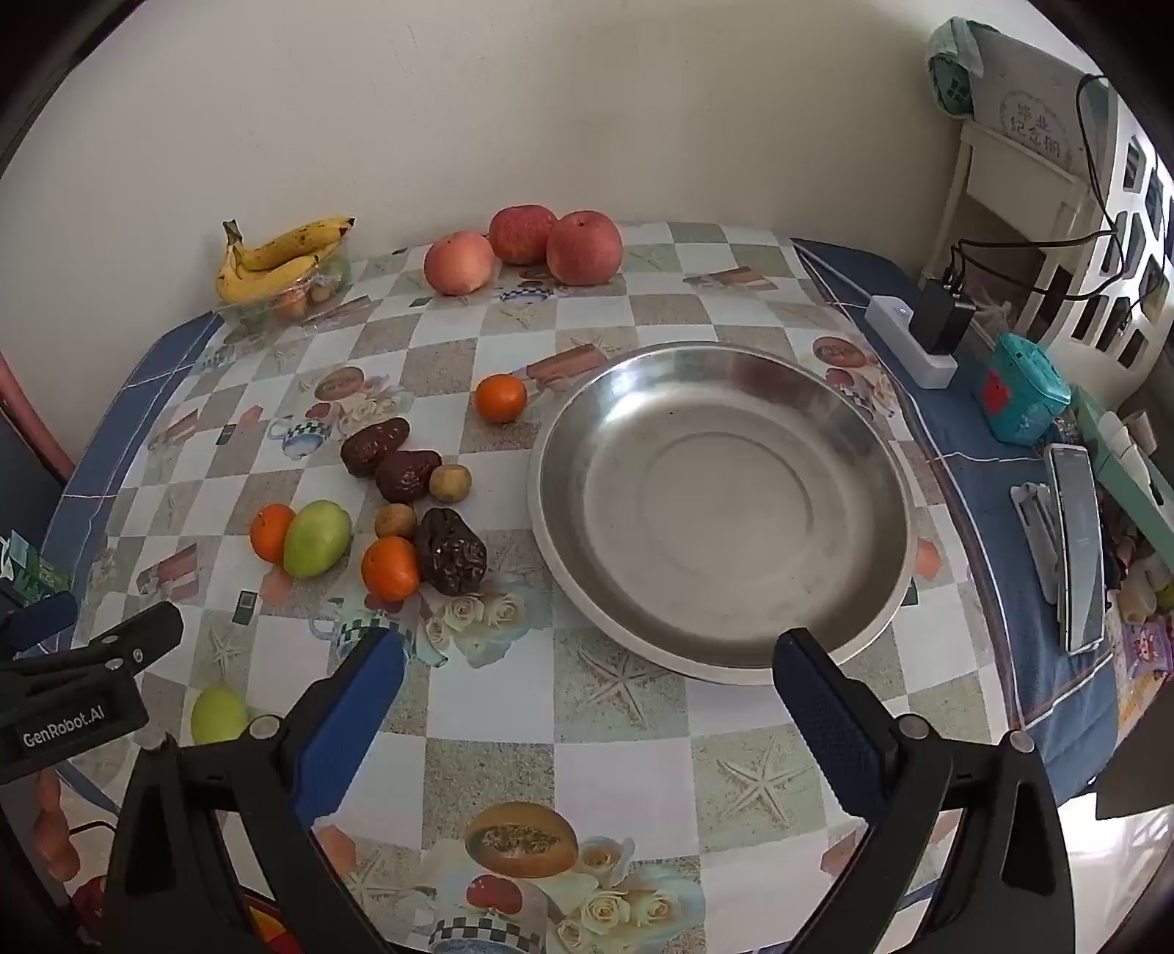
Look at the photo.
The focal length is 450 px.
Operator: Gust hitting the orange seen at (389, 568) on its outward-facing side: would it move left or right in the photo?
Robot: right
Operator: Scanned at equal distance, which of the steel bowl seen at (715, 501) or the dark wrinkled fruit seen at (450, 551) would fill fewer pixels of a time-of-flight sensor's image?
Robot: the dark wrinkled fruit
Operator: Would the orange seen at (389, 568) mostly fit inside a crop of the image's left half?
Robot: yes
Operator: True or false: the steel bowl seen at (715, 501) is not smaller than the orange seen at (389, 568) in real life?
Robot: true
